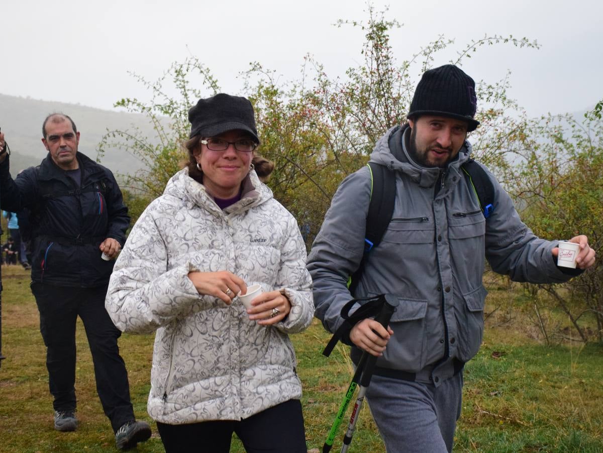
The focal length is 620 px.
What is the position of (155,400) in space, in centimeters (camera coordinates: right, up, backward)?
(-61, -73, -260)

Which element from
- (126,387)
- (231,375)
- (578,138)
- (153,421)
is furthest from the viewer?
(578,138)

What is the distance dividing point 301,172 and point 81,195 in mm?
5078

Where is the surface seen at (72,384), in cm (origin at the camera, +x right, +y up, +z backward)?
(-199, -137, -535)

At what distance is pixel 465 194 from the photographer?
3041 mm

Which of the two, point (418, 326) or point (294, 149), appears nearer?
point (418, 326)

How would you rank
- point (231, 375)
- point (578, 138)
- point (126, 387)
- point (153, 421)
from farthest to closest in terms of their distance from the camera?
point (578, 138) > point (153, 421) > point (126, 387) > point (231, 375)

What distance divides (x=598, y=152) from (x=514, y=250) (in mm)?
5310

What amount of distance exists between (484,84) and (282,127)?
300cm

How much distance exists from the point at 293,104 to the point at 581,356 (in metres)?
5.29

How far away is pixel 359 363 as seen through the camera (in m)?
2.88

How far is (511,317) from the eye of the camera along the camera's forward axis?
408 inches

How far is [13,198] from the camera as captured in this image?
471 cm

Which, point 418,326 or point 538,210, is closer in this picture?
point 418,326

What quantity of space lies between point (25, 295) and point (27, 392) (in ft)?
21.8

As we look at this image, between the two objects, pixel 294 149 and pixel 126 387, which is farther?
pixel 294 149

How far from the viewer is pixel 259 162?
3048 mm

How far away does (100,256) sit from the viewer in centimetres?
505

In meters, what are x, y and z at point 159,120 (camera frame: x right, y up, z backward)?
(-2.48, 1.85, -10.75)

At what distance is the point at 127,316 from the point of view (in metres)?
2.43

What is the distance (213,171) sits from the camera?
272cm

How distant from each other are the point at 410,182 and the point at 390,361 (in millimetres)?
825

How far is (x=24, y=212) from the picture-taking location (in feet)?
16.4
